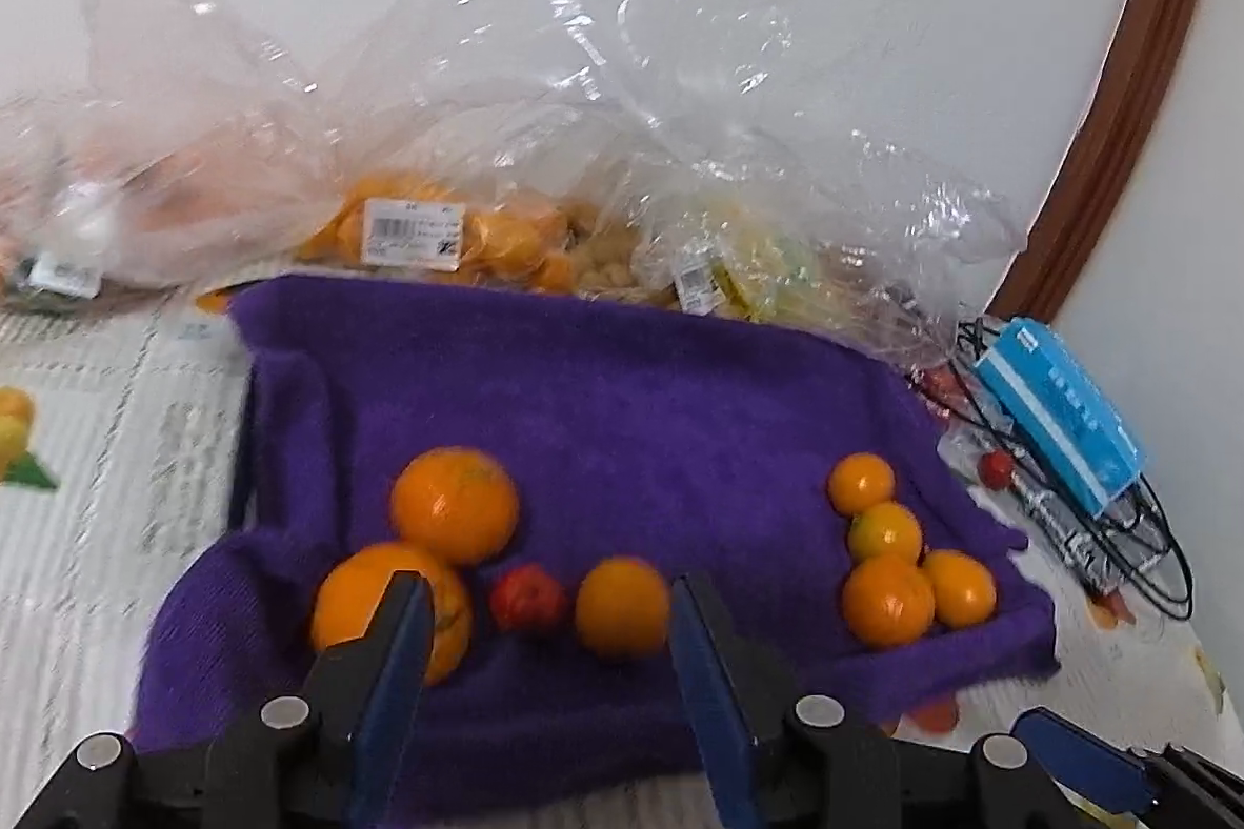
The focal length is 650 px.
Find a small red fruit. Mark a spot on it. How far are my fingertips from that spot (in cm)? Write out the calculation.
Where the fingertips would meet: at (548, 593), depth ≈ 13.1 cm
Small red fruit: at (528, 600), depth ≈ 19.6 cm
Ahead = object depth − fingertip depth = 19.6 − 13.1 = 6.5 cm
Right of the fingertips ≈ -0.6 cm
Down from the fingertips ≈ 2.0 cm
Total distance = √(ahead² + right² + down²) = √(6.5² + (-0.6)² + 2.0²) = 6.8 cm
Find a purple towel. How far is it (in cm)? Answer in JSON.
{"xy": [626, 410], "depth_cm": 30.7}
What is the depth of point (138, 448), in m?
0.218
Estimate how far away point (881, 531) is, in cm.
25.4
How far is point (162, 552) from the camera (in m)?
0.191
